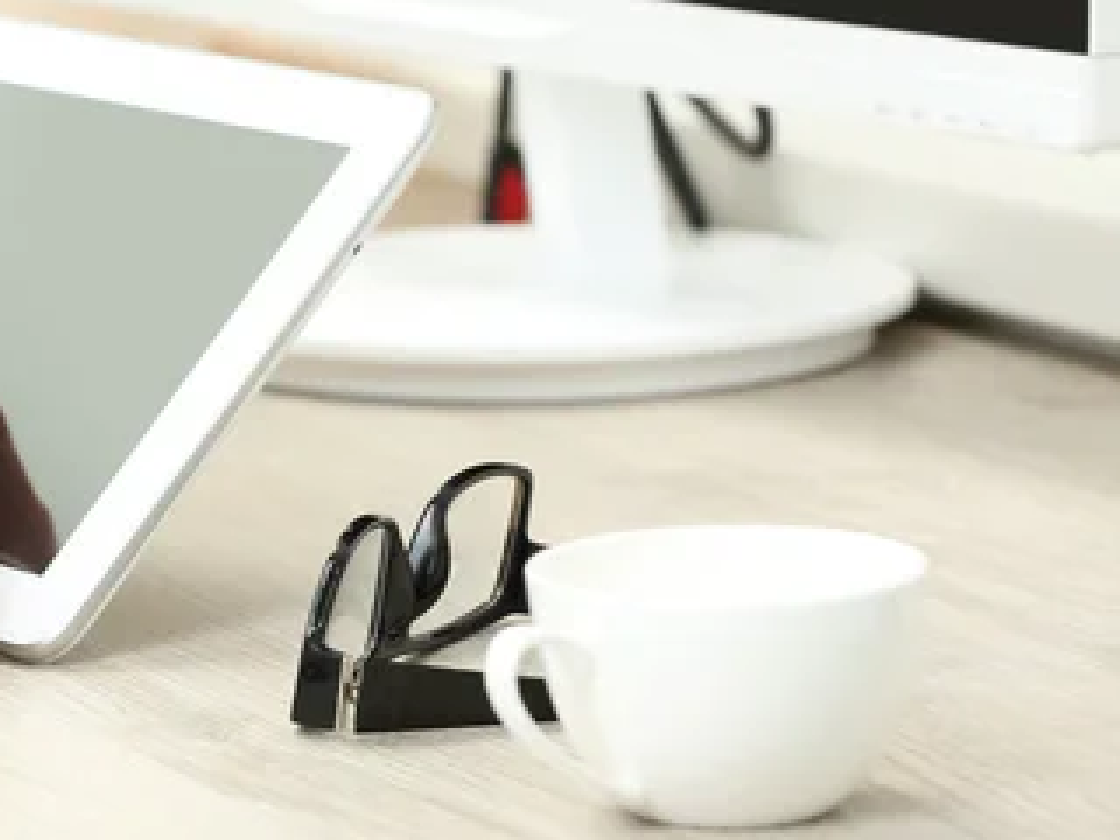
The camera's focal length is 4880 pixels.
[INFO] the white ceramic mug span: 0.3 feet
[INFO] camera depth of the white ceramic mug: 3.4 feet
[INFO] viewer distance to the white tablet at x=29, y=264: 4.2 feet
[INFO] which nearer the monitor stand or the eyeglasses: the eyeglasses
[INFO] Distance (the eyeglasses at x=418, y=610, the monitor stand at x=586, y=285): 1.2 feet
